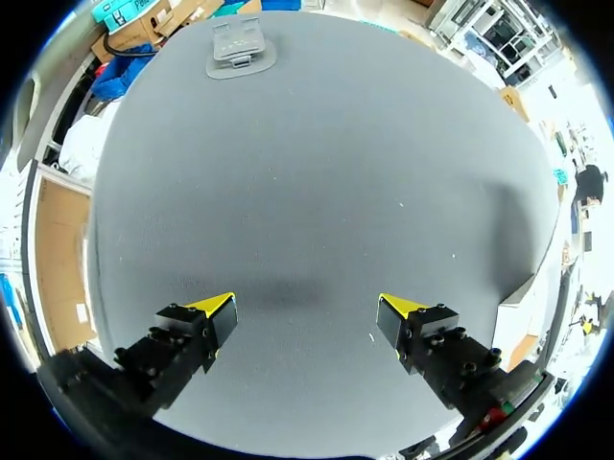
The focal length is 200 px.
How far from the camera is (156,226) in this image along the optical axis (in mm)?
134

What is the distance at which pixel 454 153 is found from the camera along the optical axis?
18.2cm

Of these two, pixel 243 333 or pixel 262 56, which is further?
pixel 262 56

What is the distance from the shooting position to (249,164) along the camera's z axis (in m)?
0.15

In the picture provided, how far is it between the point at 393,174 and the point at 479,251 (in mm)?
142

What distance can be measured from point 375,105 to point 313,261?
16.5 cm

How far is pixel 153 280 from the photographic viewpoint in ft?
0.42

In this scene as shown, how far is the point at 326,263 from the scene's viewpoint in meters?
0.15

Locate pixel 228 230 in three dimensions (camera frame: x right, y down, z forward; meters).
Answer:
(-0.059, 0.004, 0.142)

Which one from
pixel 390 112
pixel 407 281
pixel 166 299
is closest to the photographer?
pixel 166 299

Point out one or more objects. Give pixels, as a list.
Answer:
- grey metal phone stand [237, 45]

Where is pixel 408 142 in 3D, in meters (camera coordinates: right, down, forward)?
(0.099, -0.083, 0.173)

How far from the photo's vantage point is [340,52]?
18.2 centimetres

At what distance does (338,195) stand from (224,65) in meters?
0.20

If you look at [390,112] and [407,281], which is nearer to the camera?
[407,281]

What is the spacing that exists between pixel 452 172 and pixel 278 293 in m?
0.21

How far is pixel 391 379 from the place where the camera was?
0.14 m

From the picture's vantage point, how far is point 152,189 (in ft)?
0.45
